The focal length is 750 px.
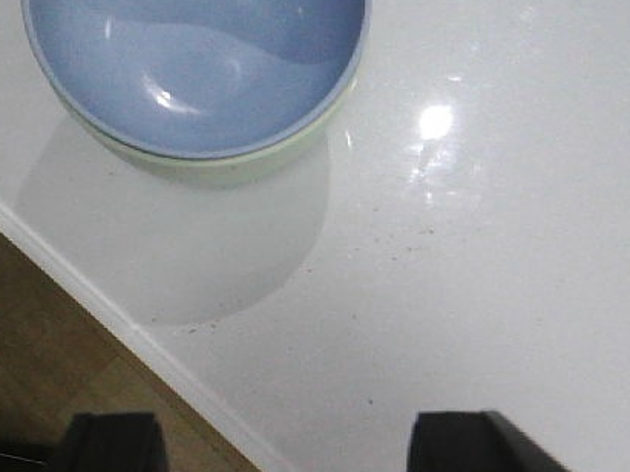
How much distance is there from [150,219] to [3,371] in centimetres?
86.6

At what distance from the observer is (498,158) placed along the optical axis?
362mm

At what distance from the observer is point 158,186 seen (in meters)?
0.350

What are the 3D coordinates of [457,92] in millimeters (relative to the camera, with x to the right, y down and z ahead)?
(69, -69, 376)

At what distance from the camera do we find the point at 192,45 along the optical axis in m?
0.355

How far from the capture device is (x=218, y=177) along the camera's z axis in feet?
1.009

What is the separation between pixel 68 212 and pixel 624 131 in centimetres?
26.3

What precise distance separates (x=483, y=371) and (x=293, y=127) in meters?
0.129

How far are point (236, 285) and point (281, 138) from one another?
75 mm

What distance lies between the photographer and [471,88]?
37.7cm

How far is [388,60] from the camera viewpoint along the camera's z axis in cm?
38.2

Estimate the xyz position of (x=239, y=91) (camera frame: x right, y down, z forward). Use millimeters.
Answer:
(-35, -67, 352)

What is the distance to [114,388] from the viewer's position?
1080 millimetres

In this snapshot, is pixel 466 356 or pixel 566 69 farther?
pixel 566 69

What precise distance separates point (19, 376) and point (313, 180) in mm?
885

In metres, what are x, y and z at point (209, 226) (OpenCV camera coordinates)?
(-0.048, -0.005, 0.343)

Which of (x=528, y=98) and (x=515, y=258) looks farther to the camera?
(x=528, y=98)

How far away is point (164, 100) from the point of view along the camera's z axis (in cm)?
35.0

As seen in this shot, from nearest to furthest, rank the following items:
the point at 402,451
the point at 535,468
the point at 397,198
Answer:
the point at 535,468 < the point at 402,451 < the point at 397,198

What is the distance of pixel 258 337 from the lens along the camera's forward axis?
0.323 metres

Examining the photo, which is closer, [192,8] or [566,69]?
[192,8]

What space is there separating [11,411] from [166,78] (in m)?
0.871

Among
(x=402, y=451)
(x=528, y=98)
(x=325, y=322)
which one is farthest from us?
(x=528, y=98)
